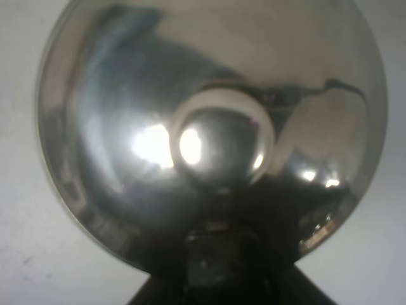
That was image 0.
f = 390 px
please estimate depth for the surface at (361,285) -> The depth is 19.7 centimeters.
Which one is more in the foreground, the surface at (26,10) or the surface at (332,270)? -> Looks like the surface at (26,10).
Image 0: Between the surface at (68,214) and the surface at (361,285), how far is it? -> Best guess: 14.8 centimeters.
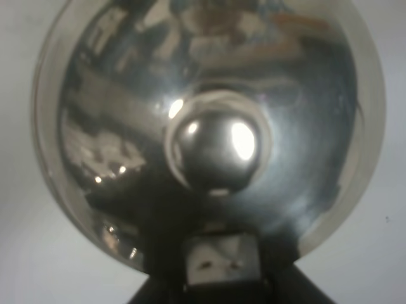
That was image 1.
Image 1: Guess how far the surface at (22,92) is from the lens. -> The depth is 16.9 centimeters.
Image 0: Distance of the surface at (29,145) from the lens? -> I'd estimate 17.4 centimeters.
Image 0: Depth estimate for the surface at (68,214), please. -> It's about 17.9 centimeters away.
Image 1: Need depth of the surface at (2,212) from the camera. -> 20.4 centimeters from the camera.
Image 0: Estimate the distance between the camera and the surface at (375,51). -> The surface at (375,51) sits about 18.3 centimeters away.
